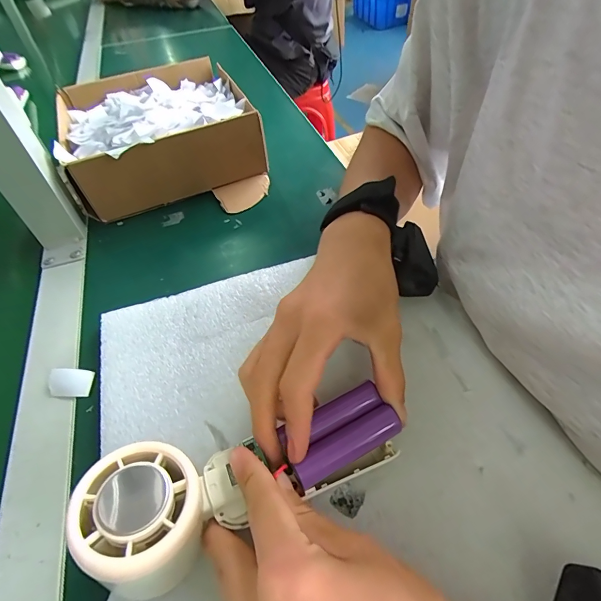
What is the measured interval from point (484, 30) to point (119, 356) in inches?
13.29

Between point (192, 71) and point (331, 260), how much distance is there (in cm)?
44.2

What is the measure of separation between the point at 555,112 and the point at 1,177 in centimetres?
41.2

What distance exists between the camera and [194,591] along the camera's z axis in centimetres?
19.0

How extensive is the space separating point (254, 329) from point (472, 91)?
23.4 cm

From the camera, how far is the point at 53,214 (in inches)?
14.44

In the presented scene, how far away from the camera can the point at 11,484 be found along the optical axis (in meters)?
0.238

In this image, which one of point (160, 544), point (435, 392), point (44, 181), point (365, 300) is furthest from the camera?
point (44, 181)

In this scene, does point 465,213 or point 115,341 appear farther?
point 115,341

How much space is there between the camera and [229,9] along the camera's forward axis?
4.644 ft

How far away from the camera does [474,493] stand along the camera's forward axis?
212 mm

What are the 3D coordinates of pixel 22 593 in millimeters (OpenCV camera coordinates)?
(-149, 157, 202)

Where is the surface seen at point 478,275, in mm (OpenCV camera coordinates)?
(117, -16, 249)

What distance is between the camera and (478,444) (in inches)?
9.00

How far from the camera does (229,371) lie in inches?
10.66

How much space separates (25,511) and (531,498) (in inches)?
11.62

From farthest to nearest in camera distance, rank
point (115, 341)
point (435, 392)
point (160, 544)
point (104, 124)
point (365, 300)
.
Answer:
point (104, 124) → point (115, 341) → point (435, 392) → point (365, 300) → point (160, 544)

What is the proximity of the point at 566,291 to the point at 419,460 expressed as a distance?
0.408 feet

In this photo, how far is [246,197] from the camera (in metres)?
0.422

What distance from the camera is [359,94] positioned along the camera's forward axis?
2495 millimetres

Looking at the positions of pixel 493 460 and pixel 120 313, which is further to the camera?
pixel 120 313

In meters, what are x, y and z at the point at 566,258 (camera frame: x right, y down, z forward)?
(0.140, -0.022, 0.198)

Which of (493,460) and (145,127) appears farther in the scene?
(145,127)
